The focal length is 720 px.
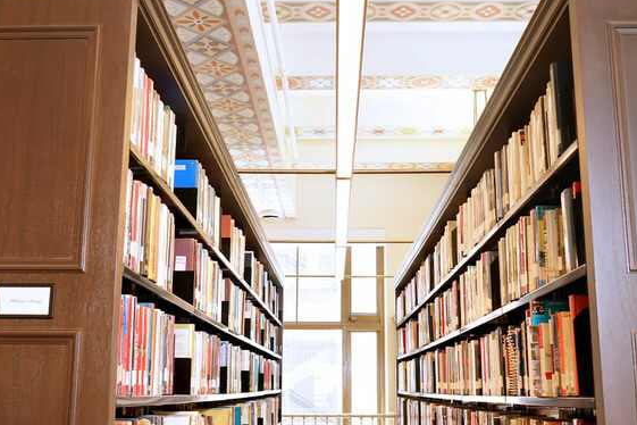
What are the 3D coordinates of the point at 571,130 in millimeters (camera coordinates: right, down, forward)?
(679, -220, 1942)

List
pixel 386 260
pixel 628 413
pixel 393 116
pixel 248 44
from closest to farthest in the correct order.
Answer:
pixel 628 413 < pixel 248 44 < pixel 393 116 < pixel 386 260

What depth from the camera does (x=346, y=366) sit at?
7999 mm

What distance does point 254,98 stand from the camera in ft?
13.6

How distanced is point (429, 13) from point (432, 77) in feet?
2.88

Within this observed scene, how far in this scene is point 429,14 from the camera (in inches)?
155

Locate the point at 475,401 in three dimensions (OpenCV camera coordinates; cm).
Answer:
(67, 80, 303)

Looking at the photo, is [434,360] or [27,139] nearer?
[27,139]

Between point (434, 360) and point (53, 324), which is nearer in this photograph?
point (53, 324)

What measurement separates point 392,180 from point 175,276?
575cm

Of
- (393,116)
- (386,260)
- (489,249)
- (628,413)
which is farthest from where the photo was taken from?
(386,260)

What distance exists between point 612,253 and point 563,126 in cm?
48

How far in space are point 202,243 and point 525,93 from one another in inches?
52.7

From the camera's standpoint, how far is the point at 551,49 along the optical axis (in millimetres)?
2028

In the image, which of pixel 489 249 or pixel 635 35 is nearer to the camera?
pixel 635 35

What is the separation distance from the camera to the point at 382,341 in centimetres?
802

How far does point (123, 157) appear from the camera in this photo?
1.72 metres

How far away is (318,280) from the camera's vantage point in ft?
27.0

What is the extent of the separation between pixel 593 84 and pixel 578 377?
2.34 ft

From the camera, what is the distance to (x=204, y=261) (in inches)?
109

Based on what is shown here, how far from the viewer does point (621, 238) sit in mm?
1619

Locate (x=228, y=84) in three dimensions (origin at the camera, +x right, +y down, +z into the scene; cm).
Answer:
(-48, -69, 395)

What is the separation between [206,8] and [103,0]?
1.43 metres
